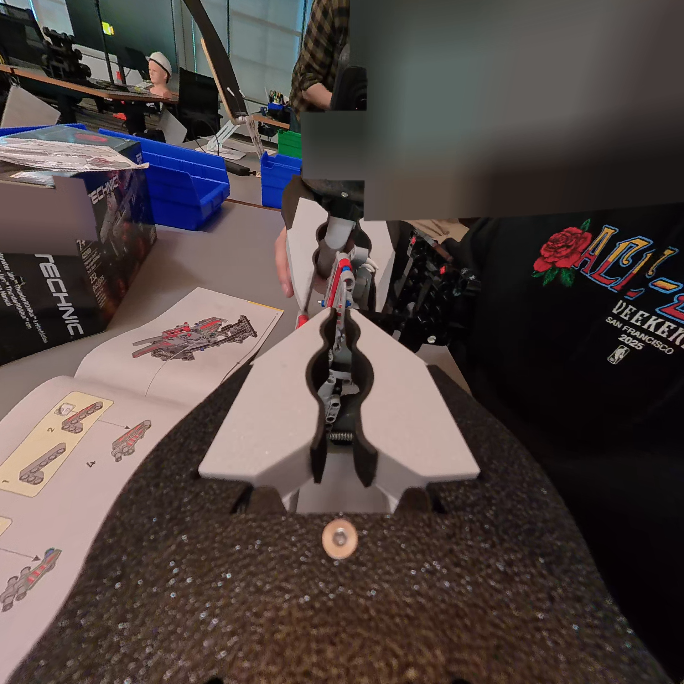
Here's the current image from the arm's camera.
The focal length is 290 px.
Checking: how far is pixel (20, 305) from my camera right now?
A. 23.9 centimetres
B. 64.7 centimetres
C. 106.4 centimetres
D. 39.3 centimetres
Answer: A. 23.9 centimetres
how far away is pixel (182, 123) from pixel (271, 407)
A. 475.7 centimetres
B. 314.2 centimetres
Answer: A. 475.7 centimetres
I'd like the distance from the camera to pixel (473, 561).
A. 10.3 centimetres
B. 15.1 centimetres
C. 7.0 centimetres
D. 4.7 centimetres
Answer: D. 4.7 centimetres
